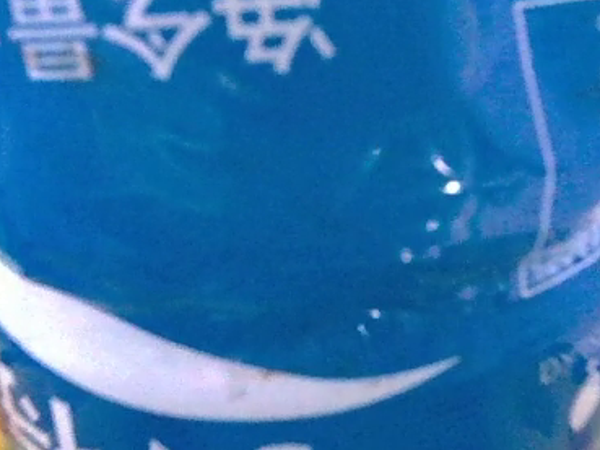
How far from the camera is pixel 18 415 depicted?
0.058 metres

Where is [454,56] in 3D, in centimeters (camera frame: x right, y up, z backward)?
(1.2, 1.3, -4.8)

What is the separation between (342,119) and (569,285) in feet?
0.084

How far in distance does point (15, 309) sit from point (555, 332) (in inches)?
1.78

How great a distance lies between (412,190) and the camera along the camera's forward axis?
4.8cm

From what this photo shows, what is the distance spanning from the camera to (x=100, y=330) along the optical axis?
51 mm

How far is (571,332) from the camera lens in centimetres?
5.5

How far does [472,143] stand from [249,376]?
25 mm

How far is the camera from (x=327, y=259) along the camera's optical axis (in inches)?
1.90

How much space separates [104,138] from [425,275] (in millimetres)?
26

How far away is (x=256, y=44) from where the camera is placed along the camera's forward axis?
4.5cm

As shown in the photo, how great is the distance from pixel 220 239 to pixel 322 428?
0.016m

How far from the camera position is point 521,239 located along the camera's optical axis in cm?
5.3

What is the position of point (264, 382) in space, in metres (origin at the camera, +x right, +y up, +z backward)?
(-0.003, -0.012, -0.050)

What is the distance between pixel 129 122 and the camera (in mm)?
47

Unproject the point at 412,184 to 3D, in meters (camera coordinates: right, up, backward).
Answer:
(0.008, 0.003, -0.048)

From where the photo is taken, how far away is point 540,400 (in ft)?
0.177
